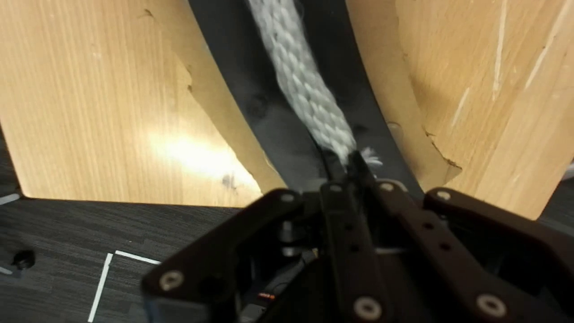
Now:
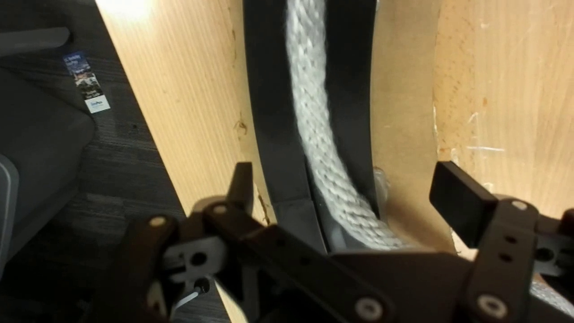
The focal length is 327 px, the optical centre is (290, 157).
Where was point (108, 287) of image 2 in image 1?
on the gripper
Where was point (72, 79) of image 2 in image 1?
out of view
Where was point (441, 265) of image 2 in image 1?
on the gripper
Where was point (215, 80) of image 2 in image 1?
out of view
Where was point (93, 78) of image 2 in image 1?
out of view
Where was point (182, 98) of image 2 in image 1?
out of view
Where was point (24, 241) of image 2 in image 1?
out of view
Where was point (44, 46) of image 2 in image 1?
out of view
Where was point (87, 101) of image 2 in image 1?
out of view
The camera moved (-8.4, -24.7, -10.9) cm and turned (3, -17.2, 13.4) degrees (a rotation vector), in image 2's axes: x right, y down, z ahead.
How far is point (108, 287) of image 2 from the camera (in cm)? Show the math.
Same point in image 1: it moves with the camera, so can't triangulate
Depth by eye ≈ 8.0 cm
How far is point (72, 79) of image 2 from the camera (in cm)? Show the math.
Same point in image 1: out of view, so can't triangulate
Depth by eye ≈ 117.3 cm
